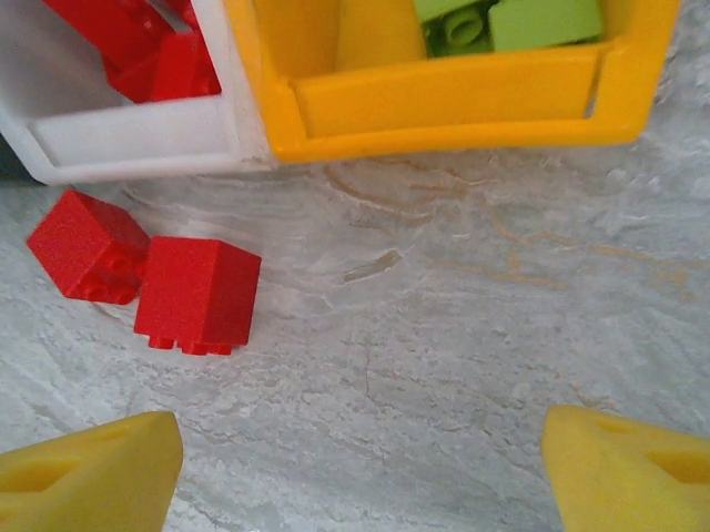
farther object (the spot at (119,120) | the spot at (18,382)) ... the spot at (18,382)
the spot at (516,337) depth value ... 0.15 m
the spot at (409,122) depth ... 0.14 m
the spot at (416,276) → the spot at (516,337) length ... 0.04 m
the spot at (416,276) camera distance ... 0.17 m
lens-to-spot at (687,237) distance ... 0.14 m
